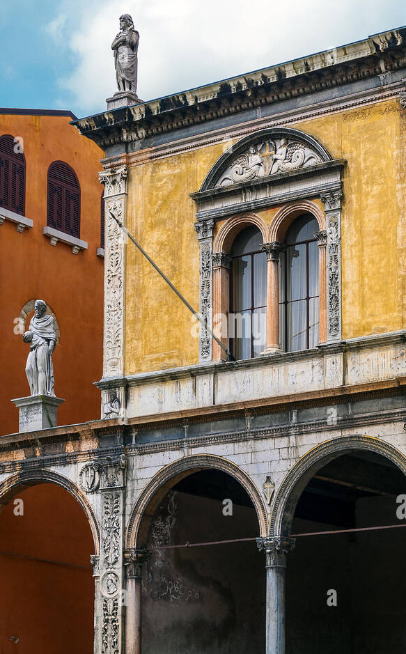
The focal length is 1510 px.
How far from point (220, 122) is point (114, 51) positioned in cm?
313

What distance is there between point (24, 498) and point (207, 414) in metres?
6.02

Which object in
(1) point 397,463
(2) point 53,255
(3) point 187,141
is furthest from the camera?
(2) point 53,255

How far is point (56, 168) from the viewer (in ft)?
103

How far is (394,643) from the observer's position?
28.9m

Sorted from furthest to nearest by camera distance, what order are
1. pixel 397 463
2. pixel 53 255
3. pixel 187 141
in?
pixel 53 255 > pixel 187 141 > pixel 397 463

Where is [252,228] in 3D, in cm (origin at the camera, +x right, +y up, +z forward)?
(82, 164, 2514)

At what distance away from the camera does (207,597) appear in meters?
26.9

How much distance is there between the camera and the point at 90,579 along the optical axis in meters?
30.4

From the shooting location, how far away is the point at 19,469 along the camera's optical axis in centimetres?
2621

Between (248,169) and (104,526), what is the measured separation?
251 inches

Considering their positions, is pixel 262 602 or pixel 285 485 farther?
pixel 262 602

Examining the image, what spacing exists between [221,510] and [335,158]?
733cm

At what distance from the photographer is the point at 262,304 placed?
973 inches

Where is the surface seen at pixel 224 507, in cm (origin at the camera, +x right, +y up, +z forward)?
(40, -331, 2759)

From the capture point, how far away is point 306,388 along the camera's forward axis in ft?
77.0

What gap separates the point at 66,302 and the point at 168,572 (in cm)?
753

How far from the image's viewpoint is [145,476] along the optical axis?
24676 mm

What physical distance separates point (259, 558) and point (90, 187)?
30.0 ft

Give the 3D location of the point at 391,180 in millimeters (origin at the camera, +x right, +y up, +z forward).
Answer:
(2923, 2284, 23445)

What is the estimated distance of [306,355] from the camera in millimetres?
23612

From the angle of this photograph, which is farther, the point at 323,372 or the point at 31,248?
the point at 31,248

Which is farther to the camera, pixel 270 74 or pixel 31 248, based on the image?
pixel 31 248
